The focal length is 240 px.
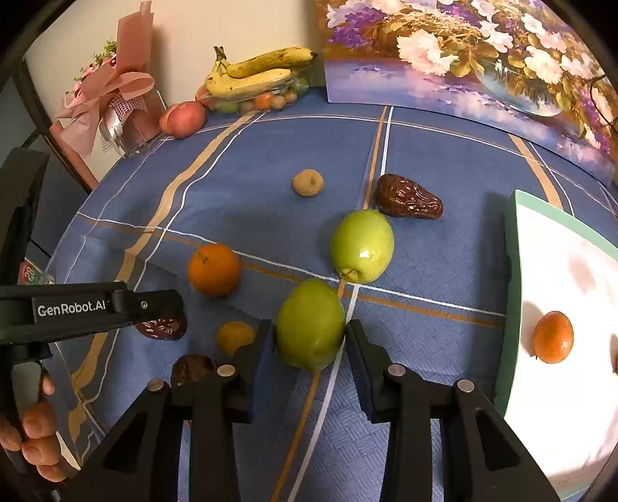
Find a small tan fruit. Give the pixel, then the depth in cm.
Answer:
[308,182], 19.2 cm

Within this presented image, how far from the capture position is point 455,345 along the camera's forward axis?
0.392 ft

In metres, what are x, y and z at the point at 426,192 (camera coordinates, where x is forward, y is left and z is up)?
(0.157, -0.090, 0.055)

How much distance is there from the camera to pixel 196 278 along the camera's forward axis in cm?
14.9

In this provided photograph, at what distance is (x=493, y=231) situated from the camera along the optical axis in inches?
5.88

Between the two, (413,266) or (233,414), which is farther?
(413,266)

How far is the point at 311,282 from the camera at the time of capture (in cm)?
13.1

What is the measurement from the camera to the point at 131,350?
0.155 metres

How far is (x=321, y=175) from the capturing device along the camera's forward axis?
0.211 m

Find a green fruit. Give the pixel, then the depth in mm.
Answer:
(310,324), 109 mm

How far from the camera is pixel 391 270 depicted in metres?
0.153

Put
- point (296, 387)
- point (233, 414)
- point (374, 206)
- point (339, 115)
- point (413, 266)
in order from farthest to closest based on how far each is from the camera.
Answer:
point (339, 115) > point (374, 206) > point (413, 266) > point (296, 387) > point (233, 414)

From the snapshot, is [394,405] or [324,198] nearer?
[394,405]

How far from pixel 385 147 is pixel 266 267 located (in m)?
0.176

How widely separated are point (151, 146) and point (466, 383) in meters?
0.600

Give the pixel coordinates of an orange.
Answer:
(553,337)

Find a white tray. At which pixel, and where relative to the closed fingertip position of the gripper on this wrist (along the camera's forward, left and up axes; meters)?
(511, 270), offset (-0.010, -0.141, 0.033)

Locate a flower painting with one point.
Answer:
(482, 66)

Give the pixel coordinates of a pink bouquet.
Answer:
[112,97]

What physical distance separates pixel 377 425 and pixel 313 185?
183 millimetres

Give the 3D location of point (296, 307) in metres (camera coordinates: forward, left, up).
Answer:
(0.115, 0.006, -0.021)

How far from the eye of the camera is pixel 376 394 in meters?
0.067

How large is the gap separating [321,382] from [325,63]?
0.394 meters
